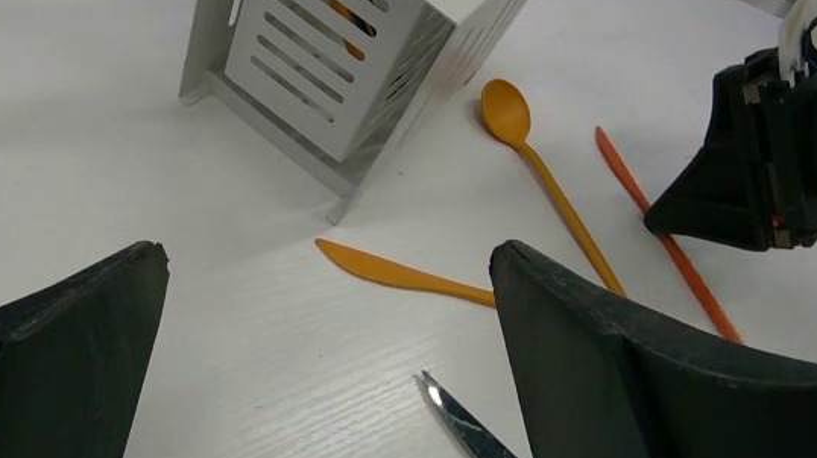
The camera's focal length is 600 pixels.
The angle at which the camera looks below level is 48°.
